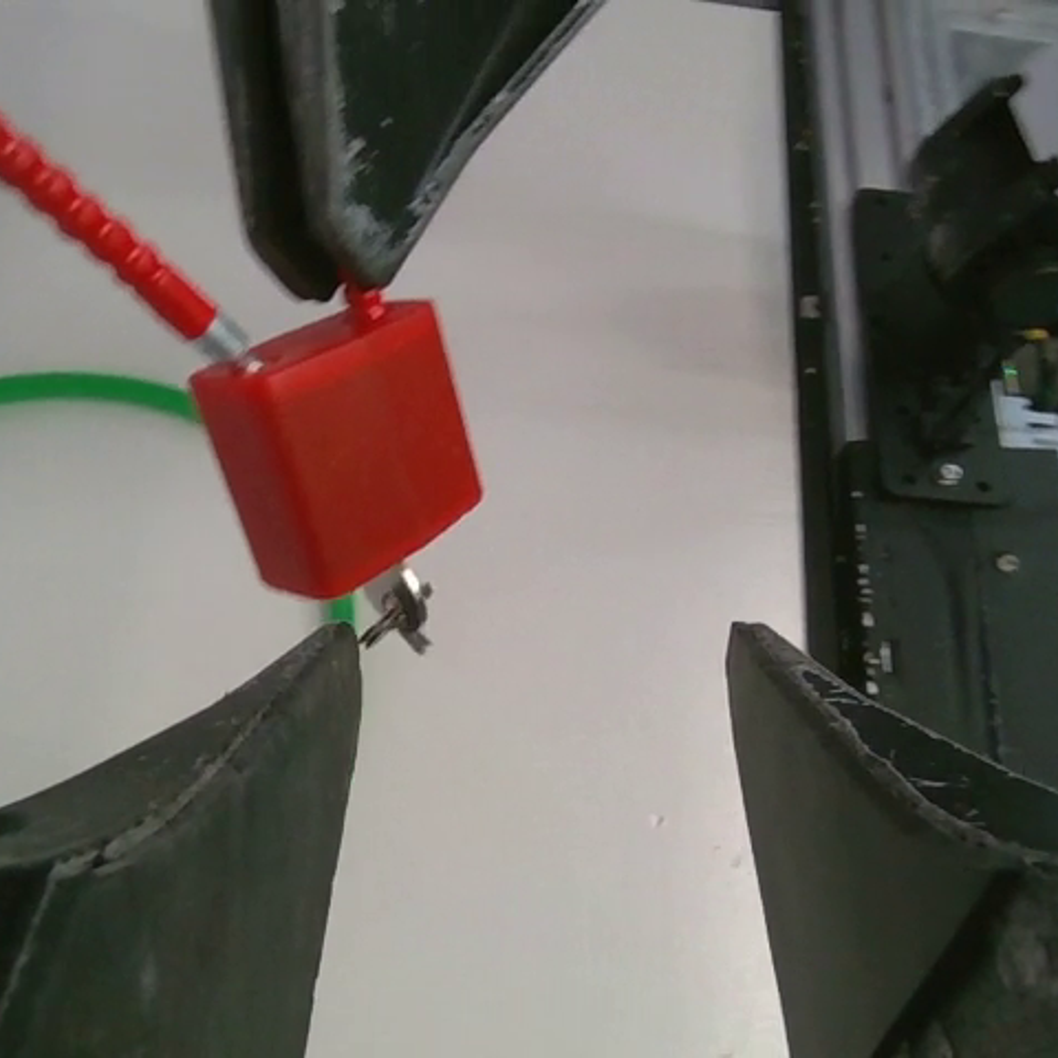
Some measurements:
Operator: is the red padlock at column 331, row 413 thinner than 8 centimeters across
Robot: yes
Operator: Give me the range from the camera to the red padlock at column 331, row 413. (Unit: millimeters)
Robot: 116 millimeters
